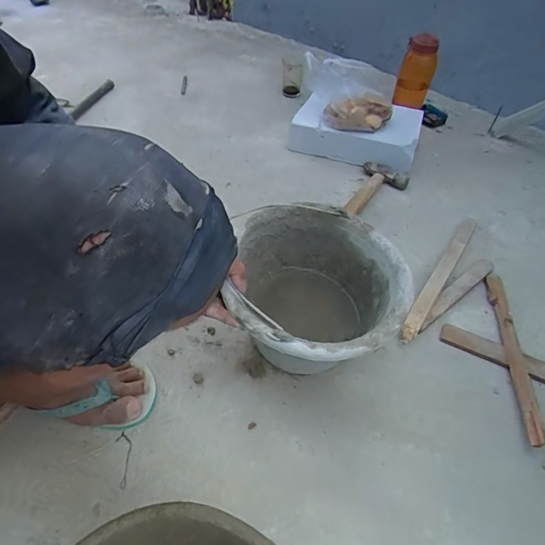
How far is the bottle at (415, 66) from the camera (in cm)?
99.0
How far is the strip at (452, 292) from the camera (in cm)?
71.5
